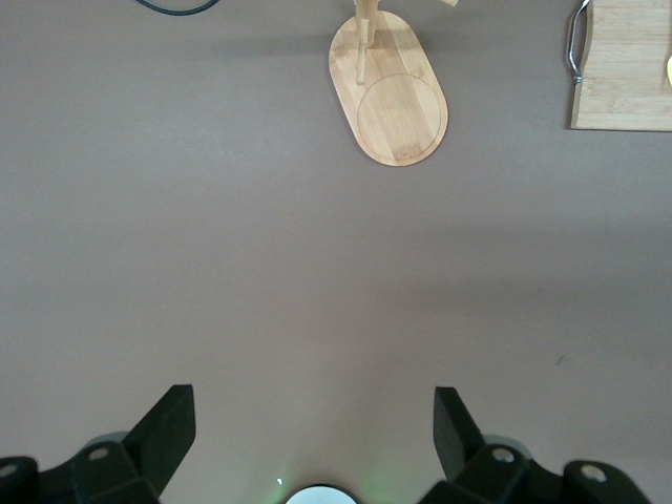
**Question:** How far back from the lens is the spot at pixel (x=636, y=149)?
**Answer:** ~58.9 cm.

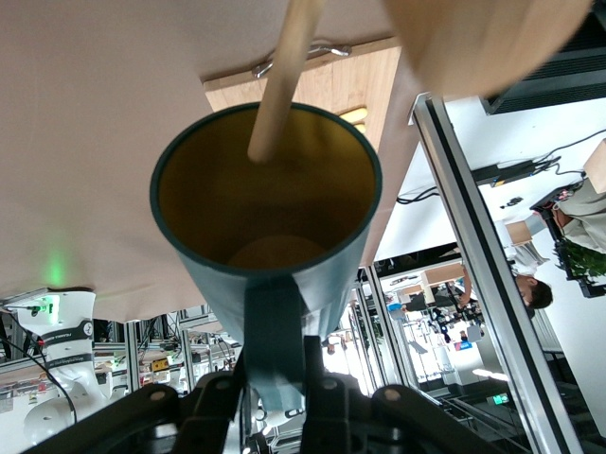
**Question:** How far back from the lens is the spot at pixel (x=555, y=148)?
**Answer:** ~90.1 cm.

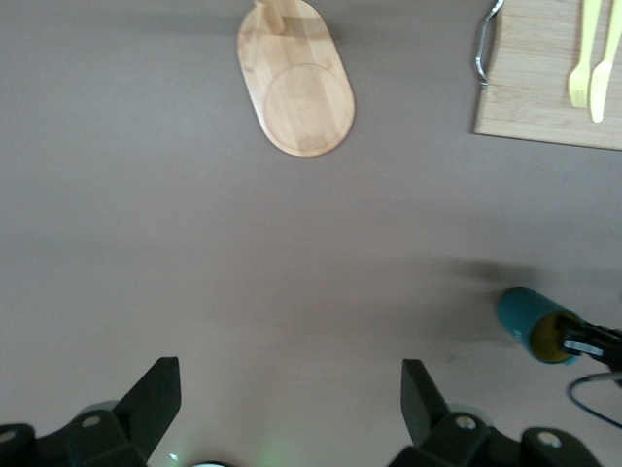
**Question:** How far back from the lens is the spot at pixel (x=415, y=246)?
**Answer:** ~58.7 cm.

